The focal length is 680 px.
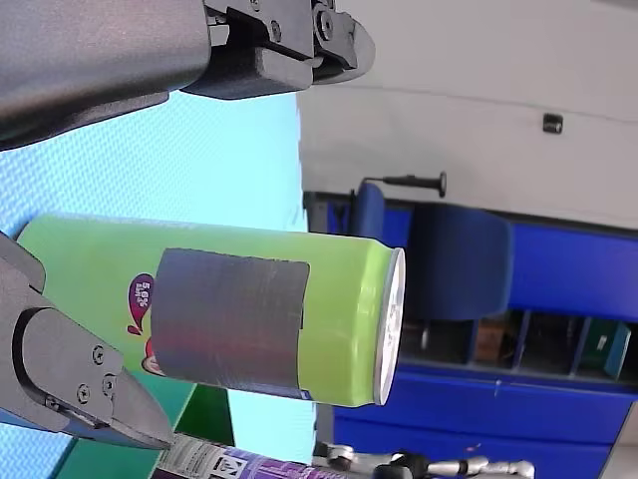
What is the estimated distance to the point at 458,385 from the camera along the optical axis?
9.450ft

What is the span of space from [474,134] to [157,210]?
224.7 centimetres

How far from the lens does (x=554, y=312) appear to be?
8.772ft

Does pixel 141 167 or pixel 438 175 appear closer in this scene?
pixel 141 167

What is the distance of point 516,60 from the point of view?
220.7 centimetres

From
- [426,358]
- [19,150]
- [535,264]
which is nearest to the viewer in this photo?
[19,150]

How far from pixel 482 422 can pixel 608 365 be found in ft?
2.29

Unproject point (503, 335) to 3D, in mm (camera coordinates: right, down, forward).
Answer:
(1051, 279, 2885)

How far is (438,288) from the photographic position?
228.0 cm

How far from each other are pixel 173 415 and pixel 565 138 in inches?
94.22

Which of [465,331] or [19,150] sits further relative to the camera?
[465,331]

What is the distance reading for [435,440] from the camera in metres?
3.10

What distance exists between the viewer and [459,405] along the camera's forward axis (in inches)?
115.90

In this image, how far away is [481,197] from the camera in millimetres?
2518

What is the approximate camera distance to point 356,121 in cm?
248.9

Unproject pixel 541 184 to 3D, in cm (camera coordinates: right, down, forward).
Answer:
(105.9, -35.3, 242.7)

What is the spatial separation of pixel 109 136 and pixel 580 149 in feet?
7.90

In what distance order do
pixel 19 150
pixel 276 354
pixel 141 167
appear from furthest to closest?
pixel 141 167 > pixel 19 150 > pixel 276 354

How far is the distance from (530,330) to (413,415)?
687 millimetres

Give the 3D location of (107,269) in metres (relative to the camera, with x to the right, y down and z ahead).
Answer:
(-0.056, -0.001, 0.226)

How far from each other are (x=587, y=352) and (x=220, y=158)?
9.382 feet

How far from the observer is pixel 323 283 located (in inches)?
8.20

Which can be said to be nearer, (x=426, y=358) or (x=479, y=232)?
(x=479, y=232)
